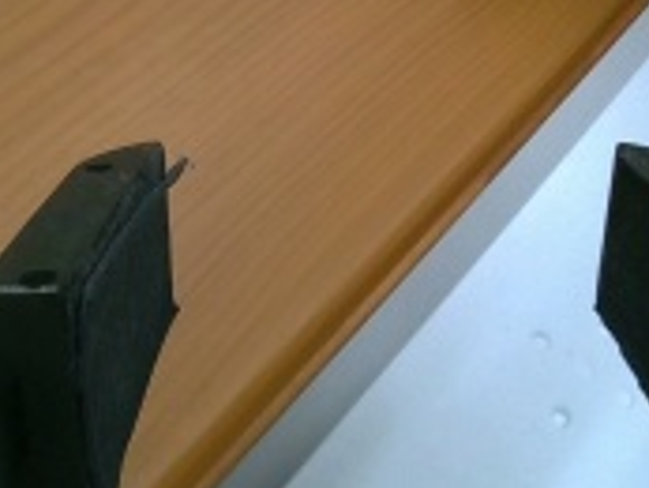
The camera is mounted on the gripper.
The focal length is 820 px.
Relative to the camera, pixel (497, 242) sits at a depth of 179 mm.
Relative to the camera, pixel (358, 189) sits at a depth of 176 mm.
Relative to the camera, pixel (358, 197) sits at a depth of 176 mm.
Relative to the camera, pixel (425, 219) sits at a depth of 175 mm.
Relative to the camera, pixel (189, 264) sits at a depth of 164 mm.
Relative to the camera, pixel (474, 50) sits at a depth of 197 mm.
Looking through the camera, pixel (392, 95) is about 188 mm away.
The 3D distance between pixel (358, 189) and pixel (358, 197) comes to 2 mm.
